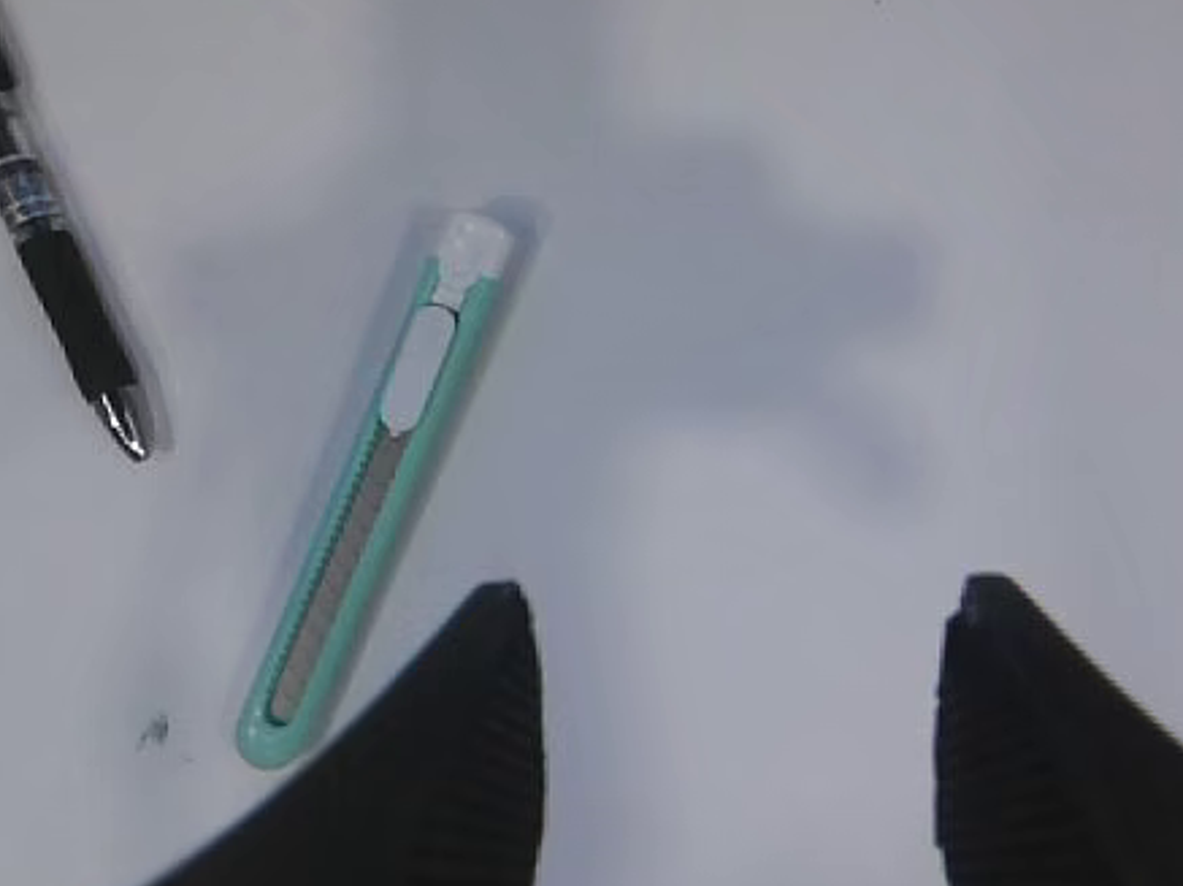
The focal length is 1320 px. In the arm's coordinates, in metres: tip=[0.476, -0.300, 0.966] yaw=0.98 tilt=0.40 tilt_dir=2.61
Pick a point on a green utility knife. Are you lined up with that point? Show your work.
Green utility knife: pixel (391, 464)
Spot straight below the gripper: (740, 432)
Offset right in the image ≈ -0.077 m
Offset up in the image ≈ -0.006 m
Image right, in the arm's axes = (cos(yaw), sin(yaw)) = (cos(0.98), sin(0.98)) = (0.557, 0.830)
Image up, in the arm's axes = (-sin(yaw), cos(yaw)) = (-0.830, 0.557)
Move = offset right × image right + offset up × image up = -0.077 × (0.557, 0.830) + (-0.006) × (-0.830, 0.557) = (-0.038, -0.067) m
Goal = tip + move = (0.476, -0.300) + (-0.038, -0.067) = (0.438, -0.367) m
Distance to move = √((-0.038)² + (-0.067)²) = 0.077 m
Lined up (within 0.02 m)? 0.077 ≥ 0.02, so no
